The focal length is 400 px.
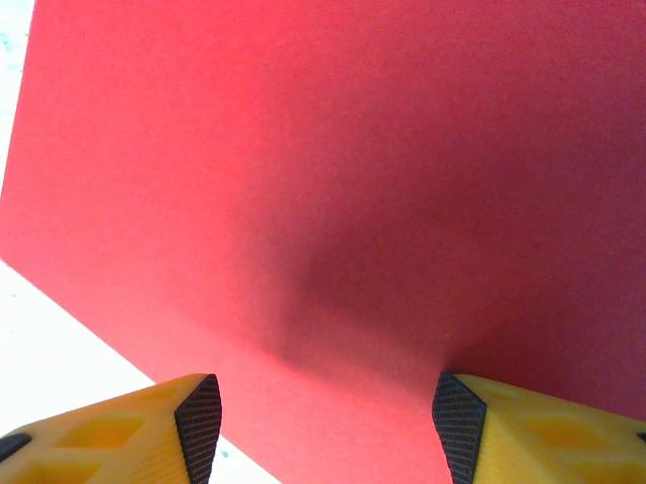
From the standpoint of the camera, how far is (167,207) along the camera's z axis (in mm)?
106

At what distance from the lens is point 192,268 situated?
0.354 feet

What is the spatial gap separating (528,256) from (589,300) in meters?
0.015

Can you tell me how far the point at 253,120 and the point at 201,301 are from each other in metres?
0.051

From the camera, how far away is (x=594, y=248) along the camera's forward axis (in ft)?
0.255

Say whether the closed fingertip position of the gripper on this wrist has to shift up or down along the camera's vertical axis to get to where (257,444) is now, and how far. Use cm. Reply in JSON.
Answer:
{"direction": "down", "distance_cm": 2.4}

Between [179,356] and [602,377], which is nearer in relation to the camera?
[602,377]

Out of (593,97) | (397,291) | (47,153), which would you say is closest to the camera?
(593,97)

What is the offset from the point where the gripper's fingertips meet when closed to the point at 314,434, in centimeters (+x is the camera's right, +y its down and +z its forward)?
(-0.4, 1.8, 1.6)

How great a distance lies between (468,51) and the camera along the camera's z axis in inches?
3.04

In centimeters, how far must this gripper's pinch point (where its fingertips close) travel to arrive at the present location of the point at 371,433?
2.1

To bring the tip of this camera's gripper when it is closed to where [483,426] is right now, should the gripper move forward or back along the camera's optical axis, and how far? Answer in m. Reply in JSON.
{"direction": "back", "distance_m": 0.024}

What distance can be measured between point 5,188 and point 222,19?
92 mm

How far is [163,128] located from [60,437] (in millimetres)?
72

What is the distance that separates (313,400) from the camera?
0.107 metres

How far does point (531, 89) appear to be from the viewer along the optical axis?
75 mm

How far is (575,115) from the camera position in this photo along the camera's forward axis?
74 millimetres

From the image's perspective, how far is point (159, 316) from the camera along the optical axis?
0.117 metres

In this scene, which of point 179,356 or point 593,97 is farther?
point 179,356

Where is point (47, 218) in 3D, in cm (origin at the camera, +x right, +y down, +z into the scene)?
(-8.6, -0.9, 12.2)

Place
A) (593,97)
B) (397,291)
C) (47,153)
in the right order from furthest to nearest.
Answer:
(47,153)
(397,291)
(593,97)

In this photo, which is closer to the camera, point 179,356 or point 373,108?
point 373,108

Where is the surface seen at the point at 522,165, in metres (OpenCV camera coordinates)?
(0.040, -0.016, 0.078)

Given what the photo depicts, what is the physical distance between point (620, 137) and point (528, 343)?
0.146 feet

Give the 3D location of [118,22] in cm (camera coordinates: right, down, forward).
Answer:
(-5.2, -5.6, 9.8)

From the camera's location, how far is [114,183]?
0.360 ft

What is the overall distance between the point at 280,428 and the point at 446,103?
95mm
